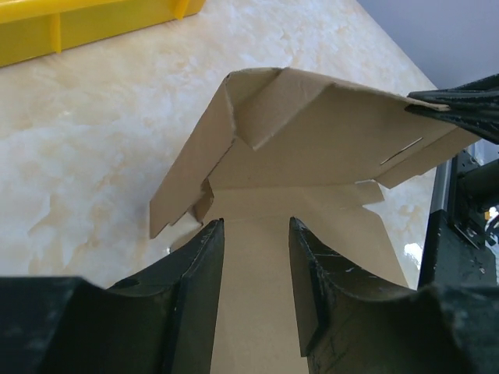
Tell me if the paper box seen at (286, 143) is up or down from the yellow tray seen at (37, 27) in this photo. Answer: down
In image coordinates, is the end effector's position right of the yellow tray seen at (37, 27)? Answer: yes
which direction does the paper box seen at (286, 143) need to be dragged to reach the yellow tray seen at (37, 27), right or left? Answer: left
